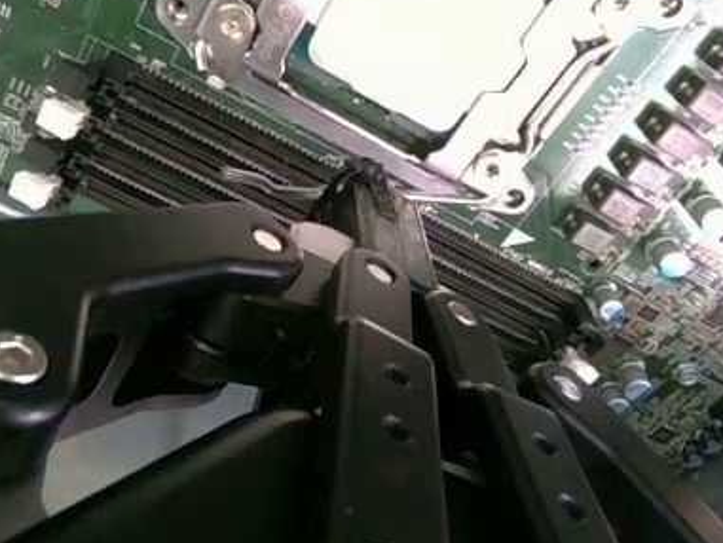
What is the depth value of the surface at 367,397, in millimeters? The camera is 85 mm from the surface at 367,397.
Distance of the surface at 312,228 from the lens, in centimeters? It's about 13.3 cm away.
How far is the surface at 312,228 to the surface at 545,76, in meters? Around 0.075 m, point to point.
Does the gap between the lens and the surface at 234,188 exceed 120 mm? yes
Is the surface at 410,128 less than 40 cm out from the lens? yes
